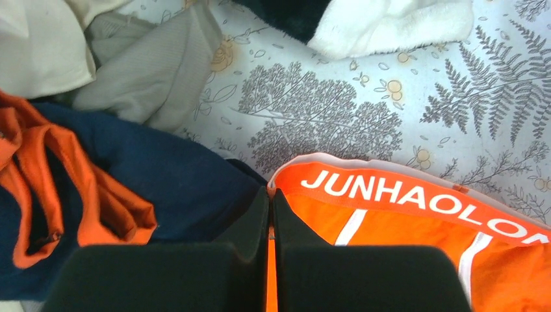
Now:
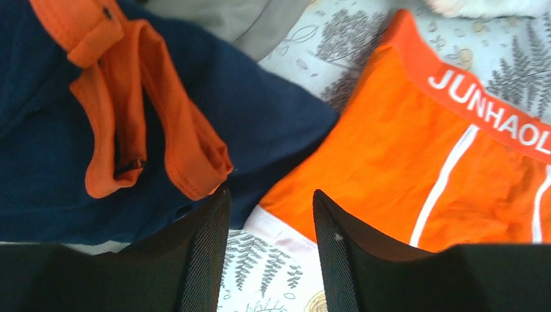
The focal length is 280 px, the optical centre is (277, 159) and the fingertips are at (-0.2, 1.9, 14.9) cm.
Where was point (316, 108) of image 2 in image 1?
[226, 173]
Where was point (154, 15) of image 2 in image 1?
[74, 109]
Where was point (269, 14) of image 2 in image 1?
[175, 90]
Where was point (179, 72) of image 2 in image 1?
[94, 154]
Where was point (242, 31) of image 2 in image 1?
[157, 106]
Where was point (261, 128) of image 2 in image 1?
[180, 192]
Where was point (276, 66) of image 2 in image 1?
[202, 125]
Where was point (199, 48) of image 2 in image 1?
[111, 132]
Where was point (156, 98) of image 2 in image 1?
[75, 178]
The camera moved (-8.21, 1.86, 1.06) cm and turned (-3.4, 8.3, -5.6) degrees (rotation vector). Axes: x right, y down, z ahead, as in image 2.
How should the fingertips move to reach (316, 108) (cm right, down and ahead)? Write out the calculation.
Same point in image 1: (226, 173)
Lens distortion: small
With the camera's turn undone = (226, 173) rotated by (3.4, -8.3, 5.6) degrees = (182, 149)
Shift in x = 182 - 316 = -134 px
Pixels from centre = 182 - 277 = -95 px
Depth = (focal length * move right - pixels from centre * move ahead) / shift = (280 * (-8.21) - (-95) * 1.06) / (-134) = (-2298.8 - (-100.7)) / (-134) = -2198.1 / (-134) = 16.4 cm
Right of the camera = (x - centre x) * depth / focal length = (316 - 277) * 16.4 / 280 = 2.3 cm
Down from the camera = (y - centre y) * depth / focal length = (108 - 159) * 16.4 / 280 = -3.0 cm
Offset = (right, down, depth) - fingertips = (2.3, -3.0, 16.4) - (-0.2, 1.9, 14.9) = (2.5, -4.9, 1.5) cm
Between the fingers? no
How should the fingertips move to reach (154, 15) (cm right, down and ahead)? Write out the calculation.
Same point in image 1: (74, 109)
Lens distortion: small
With the camera's turn undone = (74, 109) rotated by (3.4, -8.3, 5.6) degrees = (8, 59)
Shift in x = 8 - 154 = -146 px
Pixels from centre = 8 - 277 = -269 px
Depth = (focal length * move right - pixels from centre * move ahead) / shift = (280 * (-8.21) - (-269) * 1.06) / (-146) = (-2298.8 - (-285.14)) / (-146) = -2013.66 / (-146) = 13.8 cm
Right of the camera = (x - centre x) * depth / focal length = (154 - 277) * 13.8 / 280 = -6.1 cm
Down from the camera = (y - centre y) * depth / focal length = (15 - 159) * 13.8 / 280 = -7.1 cm
Offset = (right, down, depth) - fingertips = (-6.1, -7.1, 13.8) - (-0.2, 1.9, 14.9) = (-5.9, -9.0, -1.1) cm
Between the fingers? no
